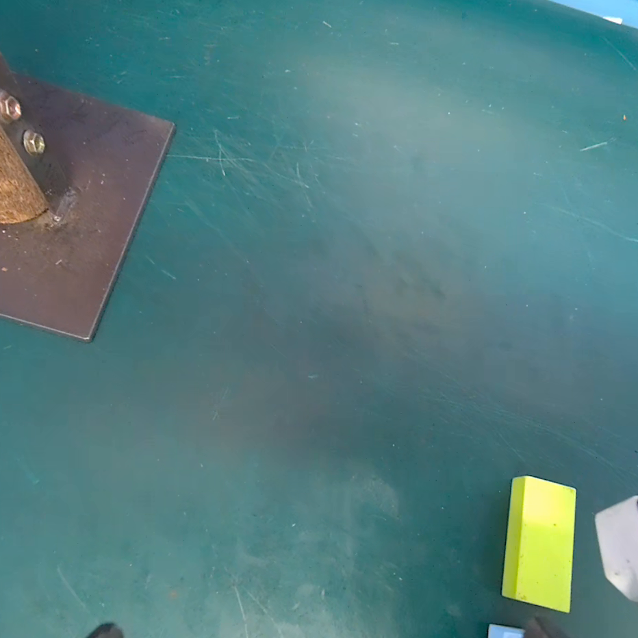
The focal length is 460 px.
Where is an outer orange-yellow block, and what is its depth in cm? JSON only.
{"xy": [543, 505], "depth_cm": 24.0}
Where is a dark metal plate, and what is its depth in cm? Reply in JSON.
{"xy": [36, 271], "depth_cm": 24.9}
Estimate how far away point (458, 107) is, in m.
0.325
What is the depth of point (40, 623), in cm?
20.8
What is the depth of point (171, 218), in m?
0.270
